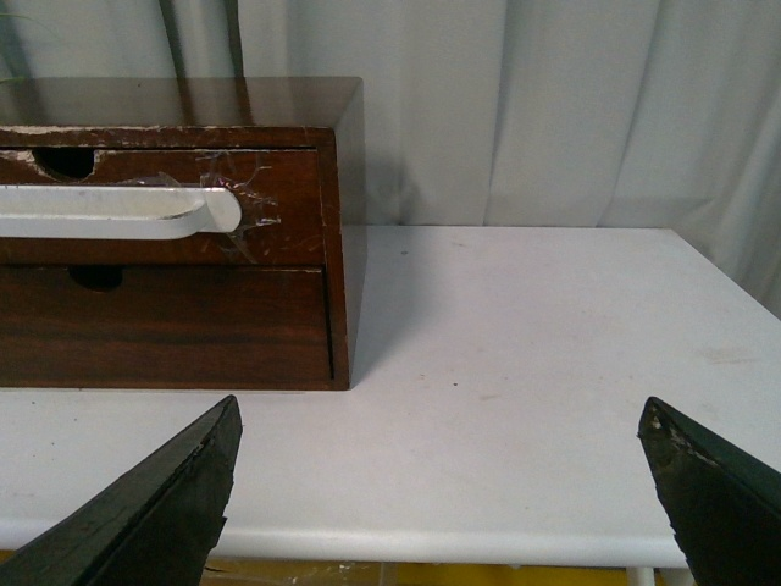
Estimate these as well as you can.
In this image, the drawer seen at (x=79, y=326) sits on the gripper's left.
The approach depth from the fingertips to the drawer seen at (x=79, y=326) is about 225 millimeters.
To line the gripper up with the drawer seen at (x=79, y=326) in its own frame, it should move 241 millimeters left and 129 millimeters down.
